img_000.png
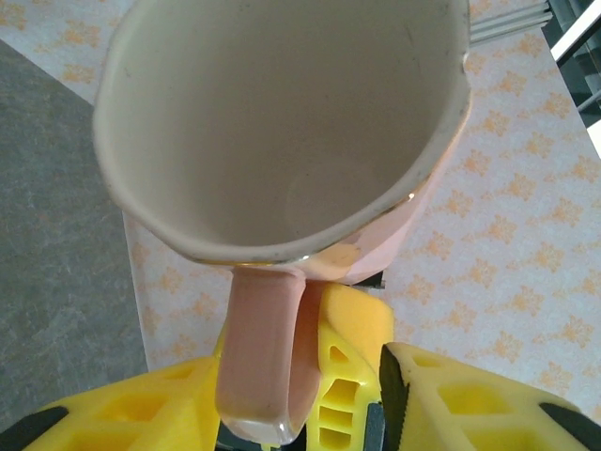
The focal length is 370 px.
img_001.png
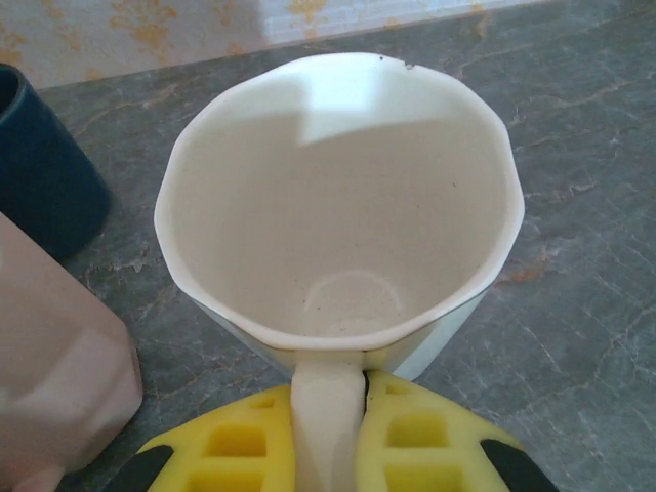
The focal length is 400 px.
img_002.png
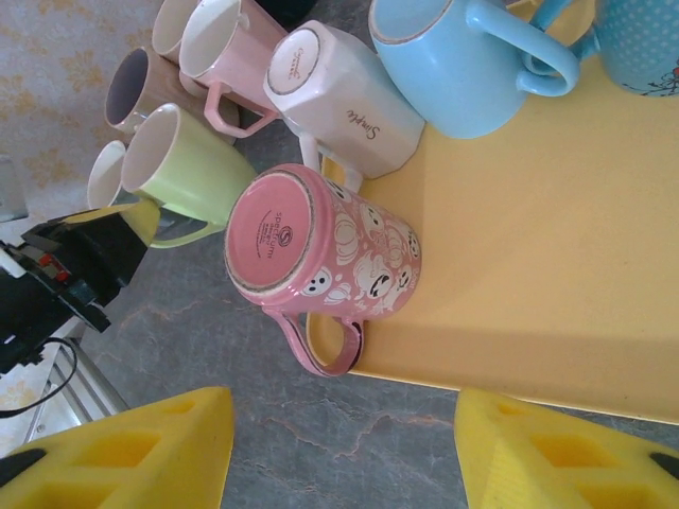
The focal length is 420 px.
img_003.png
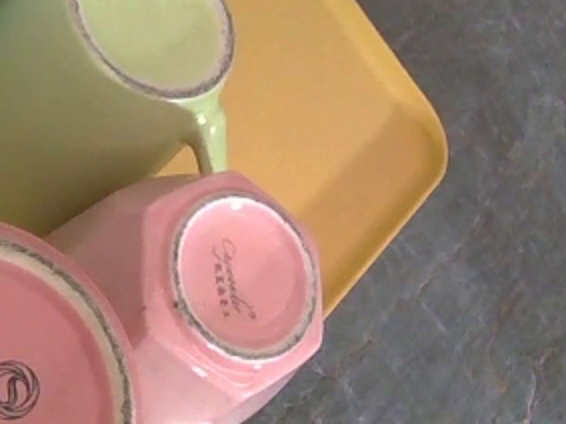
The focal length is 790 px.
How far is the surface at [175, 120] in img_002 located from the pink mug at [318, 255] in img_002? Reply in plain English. 8.0 in
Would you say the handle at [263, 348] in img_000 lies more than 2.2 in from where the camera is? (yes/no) Yes
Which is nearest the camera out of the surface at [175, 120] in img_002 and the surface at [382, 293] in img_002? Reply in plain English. Closer: the surface at [382, 293] in img_002
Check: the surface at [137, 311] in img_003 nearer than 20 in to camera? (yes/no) Yes
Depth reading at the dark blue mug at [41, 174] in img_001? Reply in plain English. Looks like 8.1 in.
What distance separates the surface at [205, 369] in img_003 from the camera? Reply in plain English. I'd say 7.8 in.
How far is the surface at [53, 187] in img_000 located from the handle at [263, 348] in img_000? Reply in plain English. Just about 23.3 in.
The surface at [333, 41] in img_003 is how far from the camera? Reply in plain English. About 17.1 in from the camera.
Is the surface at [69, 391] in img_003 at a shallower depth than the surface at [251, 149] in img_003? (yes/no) Yes
